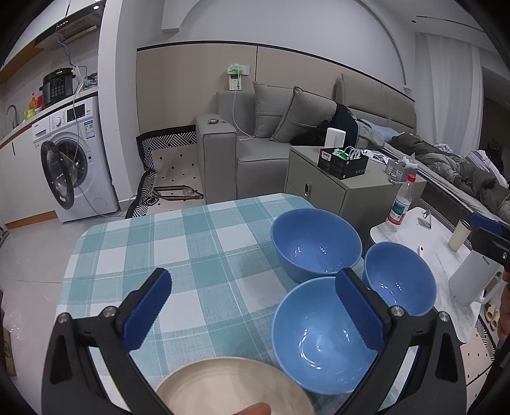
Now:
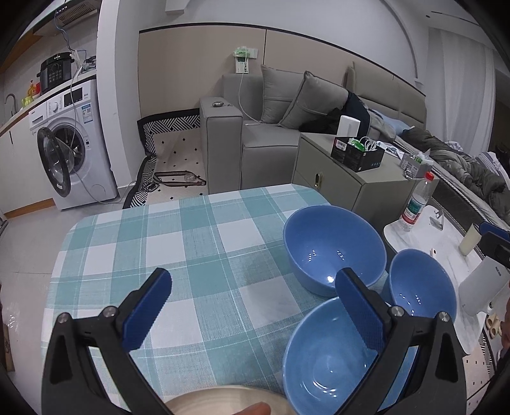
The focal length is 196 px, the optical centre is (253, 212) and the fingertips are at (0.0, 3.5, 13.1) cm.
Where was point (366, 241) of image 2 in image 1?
[344, 237]
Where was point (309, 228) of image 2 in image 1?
[295, 228]
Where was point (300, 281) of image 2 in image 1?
[289, 272]
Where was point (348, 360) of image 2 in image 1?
[336, 342]
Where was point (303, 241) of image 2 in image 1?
[289, 239]
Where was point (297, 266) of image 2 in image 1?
[285, 259]
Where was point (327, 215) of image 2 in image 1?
[309, 216]
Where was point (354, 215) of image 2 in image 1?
[334, 216]
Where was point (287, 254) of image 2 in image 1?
[276, 251]
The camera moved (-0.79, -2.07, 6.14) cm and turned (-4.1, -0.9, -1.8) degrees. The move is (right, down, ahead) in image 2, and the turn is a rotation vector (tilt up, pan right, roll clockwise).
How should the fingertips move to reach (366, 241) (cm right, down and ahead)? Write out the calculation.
Match in image 1: (344, 237)
Lens distortion: too large to triangulate
Depth by eye: about 29.1 cm
Right of the camera: about 19.2 cm
Down from the camera: about 5.0 cm
Offset = (right, down, depth) - fingertips = (19.2, 5.0, 29.1) - (0.0, 3.5, 13.1) = (19.2, 1.5, 16.0) cm
Would the fingertips close on that exact spot? no
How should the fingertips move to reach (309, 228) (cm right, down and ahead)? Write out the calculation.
Match in image 1: (295, 228)
Lens distortion: small
With the camera's turn undone = (295, 228) rotated by (4.1, 0.9, 1.8) degrees = (298, 215)
Shift in y = 215 - 228 = -13 px
Pixels from centre = 215 - 212 = 3 px
Depth = (focal length * move down - pixels from centre * move ahead) / shift = (196 * (-2.07) - 3 * 6.14) / (-13) = (-405.72 - 18.42) / (-13) = -424.14 / (-13) = 32.6 cm
Right of the camera: about 9.6 cm
Down from the camera: about 2.9 cm
Offset = (right, down, depth) - fingertips = (9.6, 2.9, 32.6) - (0.0, 3.5, 13.1) = (9.6, -0.6, 19.5) cm
Would the fingertips close on that exact spot? no
